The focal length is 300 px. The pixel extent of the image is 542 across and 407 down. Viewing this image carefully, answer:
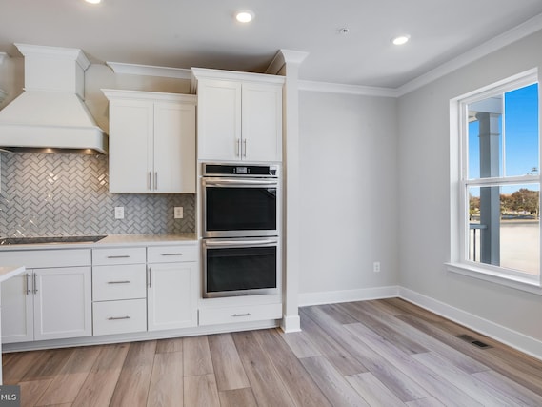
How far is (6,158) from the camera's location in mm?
2841

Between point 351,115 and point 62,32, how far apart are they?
10.1 feet

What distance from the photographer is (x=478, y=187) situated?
3130mm

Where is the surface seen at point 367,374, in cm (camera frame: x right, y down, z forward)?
(69, 124, 223)

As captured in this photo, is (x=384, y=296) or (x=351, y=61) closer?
(x=351, y=61)

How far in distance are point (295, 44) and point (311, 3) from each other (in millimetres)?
580

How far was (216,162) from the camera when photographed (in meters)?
2.78

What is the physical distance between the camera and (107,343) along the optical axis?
8.58 feet

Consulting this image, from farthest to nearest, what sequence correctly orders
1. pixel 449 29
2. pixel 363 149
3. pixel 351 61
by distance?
pixel 363 149 > pixel 351 61 > pixel 449 29

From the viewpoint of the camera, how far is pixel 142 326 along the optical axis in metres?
2.64

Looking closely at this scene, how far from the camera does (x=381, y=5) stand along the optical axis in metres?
2.22

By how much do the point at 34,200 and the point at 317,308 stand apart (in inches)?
126

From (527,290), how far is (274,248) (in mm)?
2077

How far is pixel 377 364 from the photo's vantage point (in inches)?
93.0

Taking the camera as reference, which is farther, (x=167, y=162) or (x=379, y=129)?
(x=379, y=129)

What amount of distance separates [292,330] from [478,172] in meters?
2.42

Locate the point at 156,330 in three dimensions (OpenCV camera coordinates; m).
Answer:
(-1.02, 1.13, 2.67)

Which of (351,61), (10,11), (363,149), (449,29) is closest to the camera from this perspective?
(10,11)

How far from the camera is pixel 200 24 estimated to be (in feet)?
7.84

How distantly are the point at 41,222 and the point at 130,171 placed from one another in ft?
3.48

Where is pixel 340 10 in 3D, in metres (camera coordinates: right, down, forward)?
(0.51, -1.43, 2.27)

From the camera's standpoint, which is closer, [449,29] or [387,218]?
[449,29]

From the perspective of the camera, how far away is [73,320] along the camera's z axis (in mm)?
2495
